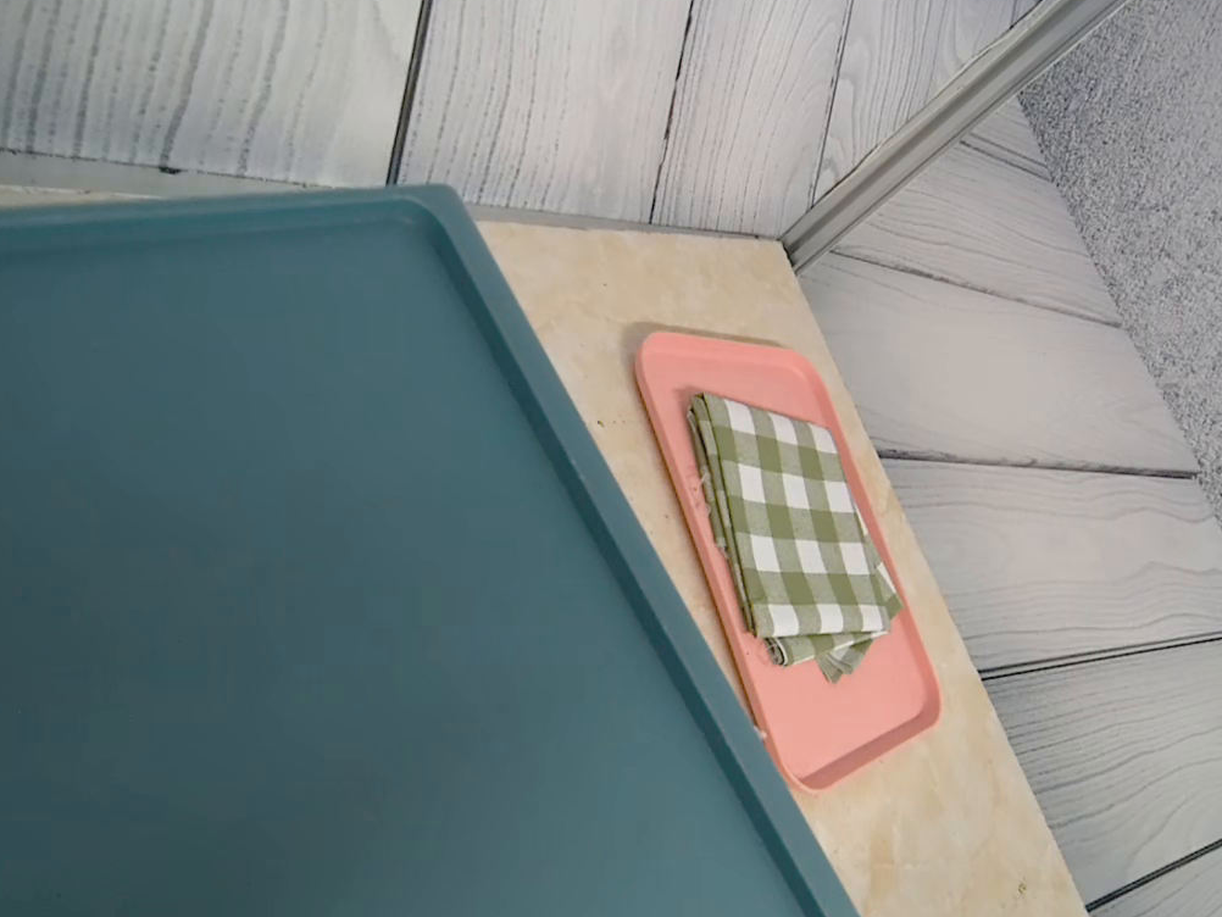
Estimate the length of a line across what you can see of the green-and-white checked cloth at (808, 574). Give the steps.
Actual size ≈ 19.5 cm
Edge pixels: (737, 402), (848, 671)
Apparent size = sqrt((848 - 737)^2 + (671 - 402)^2) = 291 px
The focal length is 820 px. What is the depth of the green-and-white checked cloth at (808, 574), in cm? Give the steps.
Distance from the camera = focal length * actual size / apparent size = 820 * 19.5 / 291 = 54.9 cm
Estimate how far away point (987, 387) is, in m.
0.726
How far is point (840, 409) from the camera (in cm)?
71.3
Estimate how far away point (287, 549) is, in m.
0.120
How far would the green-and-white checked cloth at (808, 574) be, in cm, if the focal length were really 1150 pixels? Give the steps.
Distance from the camera = focal length * actual size / apparent size = 1150 * 19.5 / 291 = 77.1 cm
